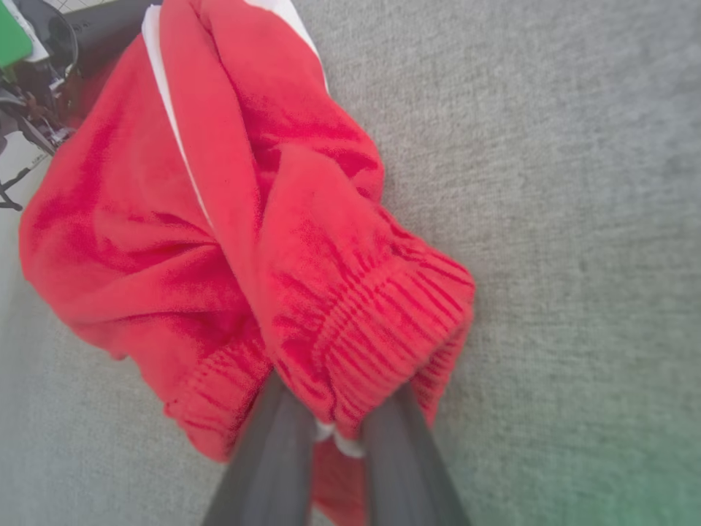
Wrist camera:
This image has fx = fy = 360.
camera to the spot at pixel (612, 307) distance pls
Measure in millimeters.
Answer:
About 73 mm from the camera.
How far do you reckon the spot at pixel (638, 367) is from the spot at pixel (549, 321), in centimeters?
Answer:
I get 1.6 cm.
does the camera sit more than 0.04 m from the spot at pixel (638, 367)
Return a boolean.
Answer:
true
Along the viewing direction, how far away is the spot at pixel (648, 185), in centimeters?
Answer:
I'd say 7.3 cm.
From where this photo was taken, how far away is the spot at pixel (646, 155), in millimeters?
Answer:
The spot at pixel (646, 155) sits about 73 mm away.
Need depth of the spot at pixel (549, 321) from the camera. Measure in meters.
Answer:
Around 0.078 m.
